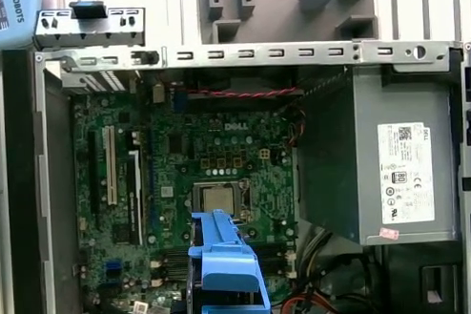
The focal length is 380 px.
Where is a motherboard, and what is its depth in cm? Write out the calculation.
Pixel: (155, 163)
Edge pixels: (77, 206), (295, 196)
Span in the image = √((295 - 77)² + (206 - 196)²) = 218 px
Real span ≈ 24.4 cm
Distance from the camera = focal length × real span / span in the image = 380 × 24.4 / 218 = 42.5 cm
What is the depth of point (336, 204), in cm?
33.5
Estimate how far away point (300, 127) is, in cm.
41.9
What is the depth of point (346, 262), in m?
0.441
